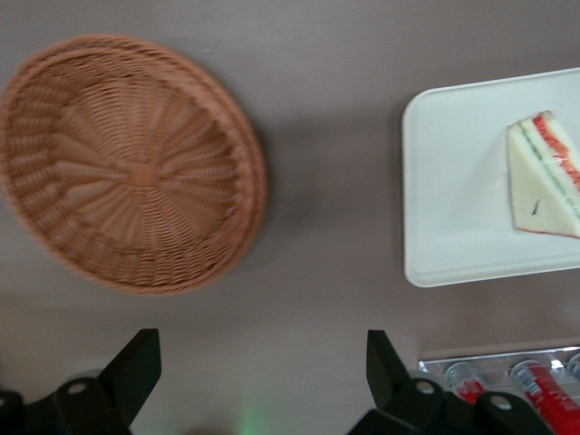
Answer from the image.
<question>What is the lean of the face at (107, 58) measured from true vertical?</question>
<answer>approximately 26 deg</answer>
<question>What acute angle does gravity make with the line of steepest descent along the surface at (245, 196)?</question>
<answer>approximately 33 deg</answer>
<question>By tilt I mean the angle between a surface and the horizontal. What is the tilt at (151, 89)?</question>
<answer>approximately 2 deg</answer>
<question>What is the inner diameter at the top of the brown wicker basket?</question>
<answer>approximately 27 centimetres</answer>
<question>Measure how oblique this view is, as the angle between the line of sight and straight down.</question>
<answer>approximately 24 deg</answer>
